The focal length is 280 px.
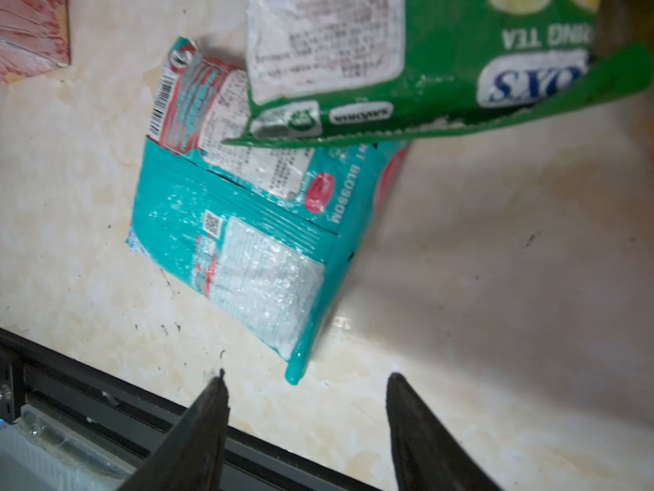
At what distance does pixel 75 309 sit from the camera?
0.232m

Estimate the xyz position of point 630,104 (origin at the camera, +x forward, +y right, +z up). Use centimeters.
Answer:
(10.7, 11.0, 4.8)

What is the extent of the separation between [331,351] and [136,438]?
0.190 metres

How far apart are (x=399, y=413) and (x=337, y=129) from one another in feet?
0.295

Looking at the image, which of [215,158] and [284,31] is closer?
[284,31]

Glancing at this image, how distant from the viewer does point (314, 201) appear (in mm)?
124

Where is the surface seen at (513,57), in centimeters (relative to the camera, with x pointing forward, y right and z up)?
(8.4, 5.5, 5.3)

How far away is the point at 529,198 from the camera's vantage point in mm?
118

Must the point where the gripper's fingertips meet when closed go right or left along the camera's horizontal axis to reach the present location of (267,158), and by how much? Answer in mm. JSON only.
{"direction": "left", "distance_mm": 19}

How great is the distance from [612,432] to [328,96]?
165mm

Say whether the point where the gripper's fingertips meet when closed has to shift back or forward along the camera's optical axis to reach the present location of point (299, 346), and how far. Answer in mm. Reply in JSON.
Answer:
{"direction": "forward", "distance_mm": 41}

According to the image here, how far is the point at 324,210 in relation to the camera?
0.405ft

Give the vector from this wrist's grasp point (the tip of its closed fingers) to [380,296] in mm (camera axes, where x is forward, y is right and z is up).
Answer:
(48, 35, 22)

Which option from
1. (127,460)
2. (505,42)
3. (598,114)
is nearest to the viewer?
(505,42)

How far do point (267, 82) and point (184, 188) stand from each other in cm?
7.5

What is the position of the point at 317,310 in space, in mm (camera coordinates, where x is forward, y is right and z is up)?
(131, -5, -28)

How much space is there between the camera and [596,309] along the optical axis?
11.7cm

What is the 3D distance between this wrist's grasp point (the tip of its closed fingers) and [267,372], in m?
0.087

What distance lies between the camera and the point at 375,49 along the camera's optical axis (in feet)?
0.297

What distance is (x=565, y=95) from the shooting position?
0.278 ft

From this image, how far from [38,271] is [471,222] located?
366 mm

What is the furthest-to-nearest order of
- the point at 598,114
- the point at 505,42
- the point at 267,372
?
the point at 267,372, the point at 598,114, the point at 505,42

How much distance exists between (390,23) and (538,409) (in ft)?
0.509

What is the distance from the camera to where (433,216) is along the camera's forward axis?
13.0 cm

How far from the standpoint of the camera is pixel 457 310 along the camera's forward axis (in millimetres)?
133

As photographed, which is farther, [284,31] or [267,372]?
[267,372]

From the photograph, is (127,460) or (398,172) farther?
(127,460)
